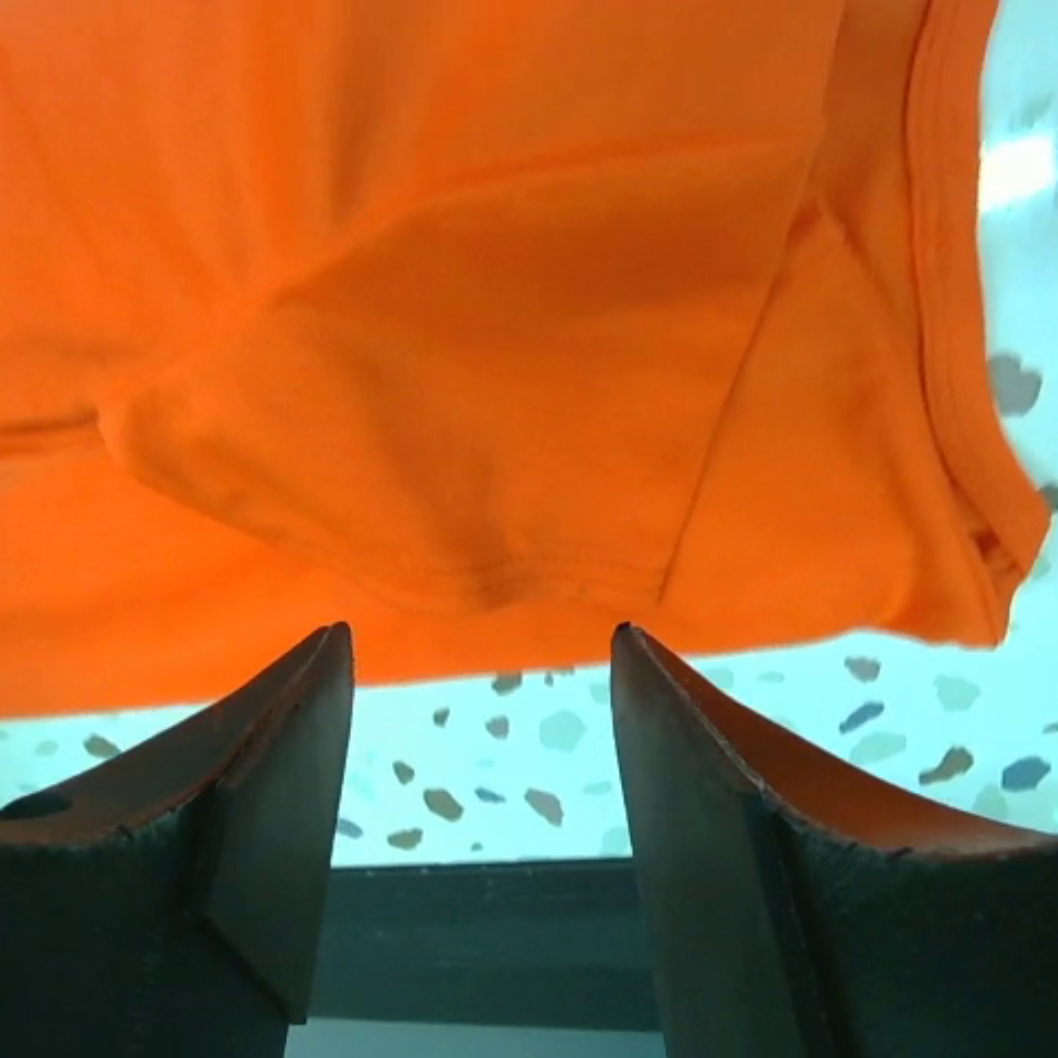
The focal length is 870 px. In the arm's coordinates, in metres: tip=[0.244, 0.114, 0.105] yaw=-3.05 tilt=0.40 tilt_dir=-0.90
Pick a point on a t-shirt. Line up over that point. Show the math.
T-shirt: pixel (481, 331)
Spot straight below the gripper: (561, 434)
Offset right in the image ~ -0.020 m
Offset up in the image ~ 0.028 m
Image right, in the arm's axes = (cos(yaw), sin(yaw)) = (cos(-3.05), sin(-3.05)) = (-0.996, -0.091)
Image up, in the arm's axes = (-sin(yaw), cos(yaw)) = (0.091, -0.996)
Move = offset right * image right + offset up * image up = -0.020 * (-0.996, -0.091) + 0.028 * (0.091, -0.996) = (0.022, -0.026) m
Goal = tip + move = (0.244, 0.114) + (0.022, -0.026) = (0.266, 0.088) m
Length of the move = sqrt(0.022**2 + (-0.026)**2) = 0.034 m
Lined up before the move (within 0.02 m)? 0.034 >= 0.02, so no
